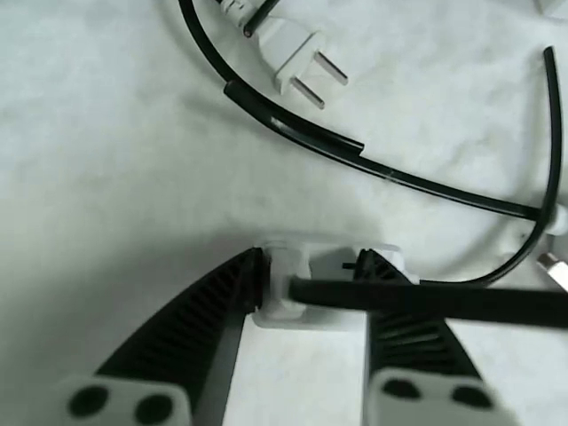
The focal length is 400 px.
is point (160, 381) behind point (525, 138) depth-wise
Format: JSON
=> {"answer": false}
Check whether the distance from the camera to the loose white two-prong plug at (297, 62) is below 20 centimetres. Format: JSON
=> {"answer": true}
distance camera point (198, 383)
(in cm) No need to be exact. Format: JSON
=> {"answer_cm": 8}
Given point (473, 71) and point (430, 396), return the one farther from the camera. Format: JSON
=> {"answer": "point (473, 71)"}
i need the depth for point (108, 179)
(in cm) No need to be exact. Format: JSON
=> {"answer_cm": 14}
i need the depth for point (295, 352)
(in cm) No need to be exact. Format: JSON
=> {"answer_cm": 14}
